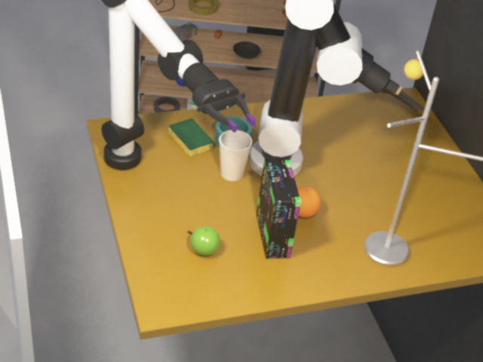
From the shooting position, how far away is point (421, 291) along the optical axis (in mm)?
2059

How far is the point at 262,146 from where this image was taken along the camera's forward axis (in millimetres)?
2212

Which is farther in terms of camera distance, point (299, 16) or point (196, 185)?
point (196, 185)

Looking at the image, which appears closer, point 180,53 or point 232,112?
point 180,53

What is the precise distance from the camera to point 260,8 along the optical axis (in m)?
3.300

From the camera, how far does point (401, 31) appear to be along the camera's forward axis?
4629 mm

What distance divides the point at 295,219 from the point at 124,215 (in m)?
0.427

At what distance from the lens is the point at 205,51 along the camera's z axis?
11.034 ft

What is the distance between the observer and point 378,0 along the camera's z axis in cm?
484.9

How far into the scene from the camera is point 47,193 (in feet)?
11.360

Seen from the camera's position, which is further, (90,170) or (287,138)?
(90,170)

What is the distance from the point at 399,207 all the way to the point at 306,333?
1.156 m

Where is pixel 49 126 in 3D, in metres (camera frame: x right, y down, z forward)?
(-0.821, -0.234, 3.771)

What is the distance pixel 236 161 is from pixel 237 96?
295 mm

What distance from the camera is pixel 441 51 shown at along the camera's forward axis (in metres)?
2.467

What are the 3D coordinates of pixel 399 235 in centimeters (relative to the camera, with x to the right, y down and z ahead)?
(38.7, 13.4, 216.0)

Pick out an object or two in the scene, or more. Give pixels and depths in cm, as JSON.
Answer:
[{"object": "ball", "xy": [413, 69], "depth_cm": 184.6}, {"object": "box", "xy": [278, 208], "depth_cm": 195.1}]

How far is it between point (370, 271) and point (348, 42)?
536 mm
